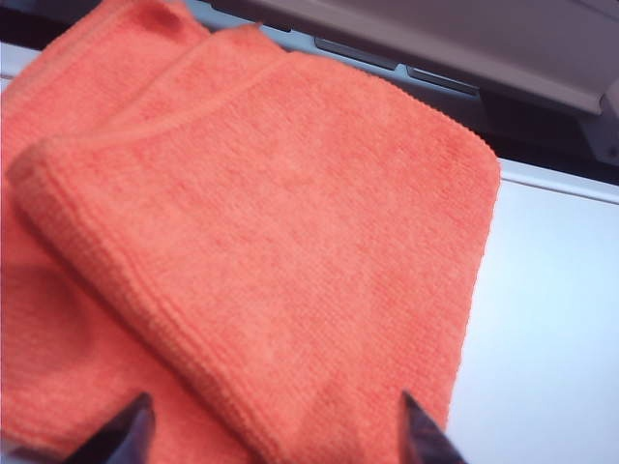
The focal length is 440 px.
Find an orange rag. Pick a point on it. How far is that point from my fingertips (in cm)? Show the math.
Where the fingertips would meet: pixel (274, 409), depth ≈ 9.5 cm
Orange rag: pixel (284, 231), depth ≈ 14.6 cm
Forward = object depth - fingertip depth = 14.6 - 9.5 = 5.1 cm
Right of the fingertips ≈ -0.2 cm
Down from the fingertips ≈ -3.8 cm
Distance = sqrt(forward^2 + right^2 + down^2) = sqrt(5.1^2 + (-0.2)^2 + (-3.8)^2) = 6.4 cm
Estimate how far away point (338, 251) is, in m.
0.152
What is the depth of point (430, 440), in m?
0.081
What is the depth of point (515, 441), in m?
0.156
